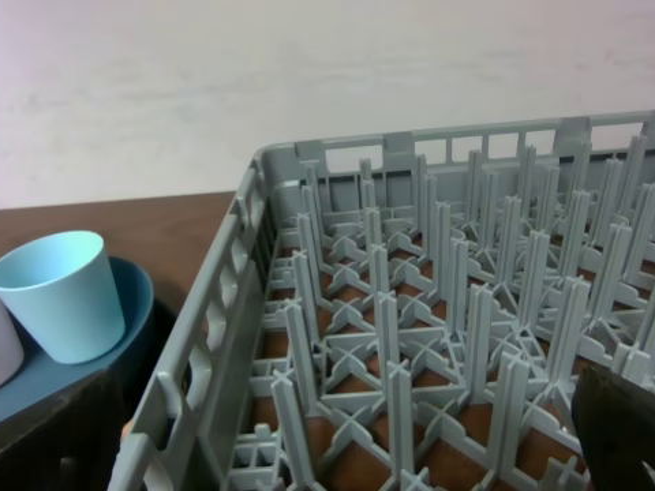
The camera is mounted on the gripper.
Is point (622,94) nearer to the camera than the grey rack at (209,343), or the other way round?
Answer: It's the grey rack at (209,343).
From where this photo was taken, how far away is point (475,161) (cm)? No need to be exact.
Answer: Depth: 44 centimetres.
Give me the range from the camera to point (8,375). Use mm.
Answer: Looks like 345 millimetres.
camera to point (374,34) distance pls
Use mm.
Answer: It's about 516 millimetres away.
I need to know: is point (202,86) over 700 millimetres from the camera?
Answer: no
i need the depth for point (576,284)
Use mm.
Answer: Looks like 239 millimetres.
